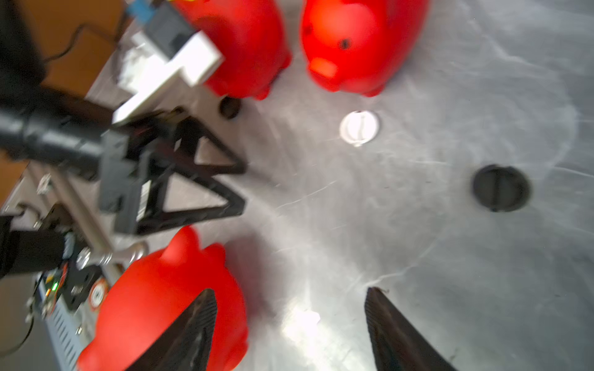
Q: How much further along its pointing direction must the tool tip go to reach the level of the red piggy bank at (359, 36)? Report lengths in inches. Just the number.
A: 4.8
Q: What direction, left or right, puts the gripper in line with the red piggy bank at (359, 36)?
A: right
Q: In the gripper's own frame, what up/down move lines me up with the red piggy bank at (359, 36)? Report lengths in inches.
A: up: 4.3
